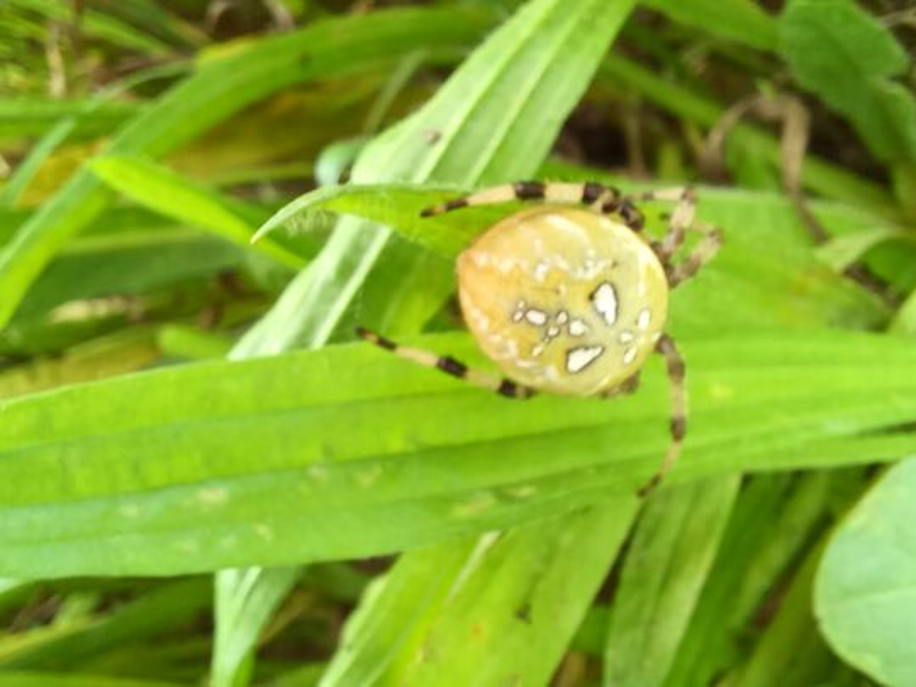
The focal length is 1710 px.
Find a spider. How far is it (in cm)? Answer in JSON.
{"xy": [574, 294], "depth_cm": 11.5}
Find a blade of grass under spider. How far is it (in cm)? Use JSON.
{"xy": [698, 299], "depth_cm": 12.6}
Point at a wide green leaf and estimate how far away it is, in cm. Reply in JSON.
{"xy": [664, 579], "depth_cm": 12.4}
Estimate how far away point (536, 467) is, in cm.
11.3
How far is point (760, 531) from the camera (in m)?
0.131
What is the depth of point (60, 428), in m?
0.106
